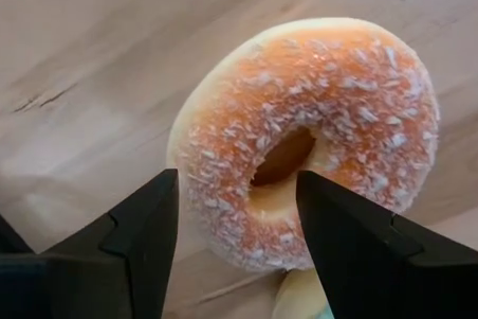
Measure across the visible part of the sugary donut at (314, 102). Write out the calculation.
Actual span ≈ 9.1 cm
Opposite edges: (190, 208), (422, 65)
Apparent span = √((422 - 190)² + (208 - 65)²) = 273 px
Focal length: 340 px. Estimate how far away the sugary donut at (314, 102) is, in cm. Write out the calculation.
Depth = focal length · actual span / apparent span = 340 · 9.1 / 273 = 11.3 cm
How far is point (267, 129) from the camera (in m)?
0.114
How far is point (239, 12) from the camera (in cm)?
14.0
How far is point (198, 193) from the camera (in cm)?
12.2
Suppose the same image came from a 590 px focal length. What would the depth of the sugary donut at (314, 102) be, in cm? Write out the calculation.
Depth = focal length · actual span / apparent span = 590 · 9.1 / 273 = 19.7 cm
